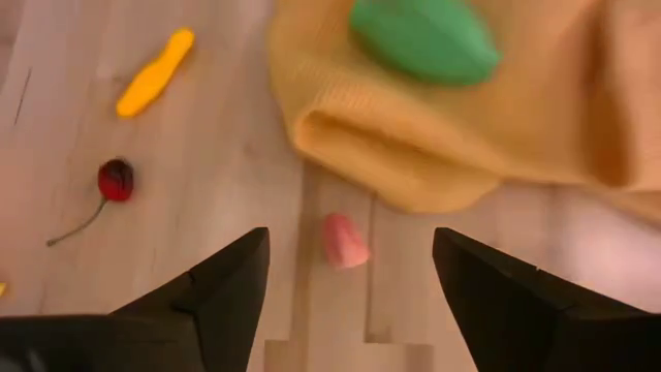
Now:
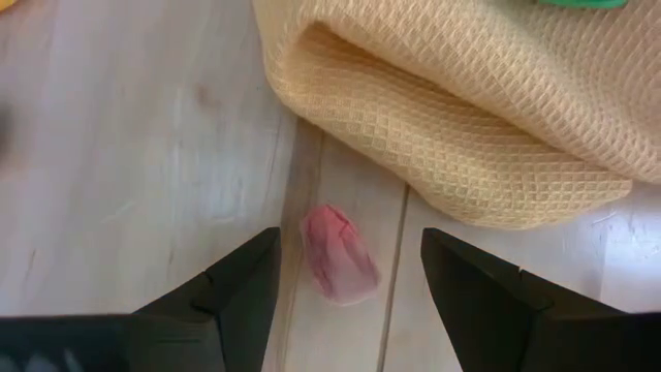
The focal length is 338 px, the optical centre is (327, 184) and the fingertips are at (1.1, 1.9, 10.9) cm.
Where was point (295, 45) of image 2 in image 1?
[305, 121]
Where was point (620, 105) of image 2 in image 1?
[482, 137]
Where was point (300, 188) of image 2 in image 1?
[311, 200]
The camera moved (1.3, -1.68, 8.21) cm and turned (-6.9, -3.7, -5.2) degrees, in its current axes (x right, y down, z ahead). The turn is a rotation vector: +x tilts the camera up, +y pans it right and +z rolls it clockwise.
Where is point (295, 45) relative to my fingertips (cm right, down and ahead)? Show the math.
Match in image 1: (305, 121)
Lens distortion: small
Corrected for the turn = (305, 121) rotated by (6.9, 3.7, 5.2) degrees = (334, 77)
Parallax in x = 334 − 295 = 39 px
Pixels from centre = 334 − 327 = 7 px
Depth = (focal length × move right − pixels from centre × move ahead) ÷ parallax = (338 × 1.3 − 7 × 8.21) ÷ 39 = (439.4 − 57.47) ÷ 39 = 381.93 ÷ 39 = 9.8 cm
Right of the camera = (x − centre x) × depth ÷ focal length = (295 − 327) × 9.8 ÷ 338 = -0.9 cm
Down from the camera = (y − centre y) × depth ÷ focal length = (45 − 184) × 9.8 ÷ 338 = -4.0 cm
From the fingertips = (right, down, depth) − fingertips = (-0.9, -4.0, 9.8) − (1.1, 1.9, 10.9) = (-2.0, -5.9, -1.1) cm
Between the fingers? no
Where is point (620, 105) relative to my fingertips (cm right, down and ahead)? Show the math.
Match in image 1: (482, 137)
Lens distortion: small
Corrected for the turn = (482, 137) rotated by (6.9, 3.7, 5.2) degrees = (519, 109)
Parallax in x = 519 − 620 = -101 px
Pixels from centre = 519 − 327 = 192 px
Depth = (focal length × move right − pixels from centre × move ahead) ÷ parallax = (338 × 1.3 − 192 × 8.21) ÷ (-101) = (439.4 − 1576.32) ÷ (-101) = -1136.92 ÷ (-101) = 11.3 cm
Right of the camera = (x − centre x) × depth ÷ focal length = (620 − 327) × 11.3 ÷ 338 = 9.8 cm
Down from the camera = (y − centre y) × depth ÷ focal length = (105 − 184) × 11.3 ÷ 338 = -2.6 cm
From the fingertips = (right, down, depth) − fingertips = (9.8, -2.6, 11.3) − (1.1, 1.9, 10.9) = (8.7, -4.5, 0.4) cm
Between the fingers? no
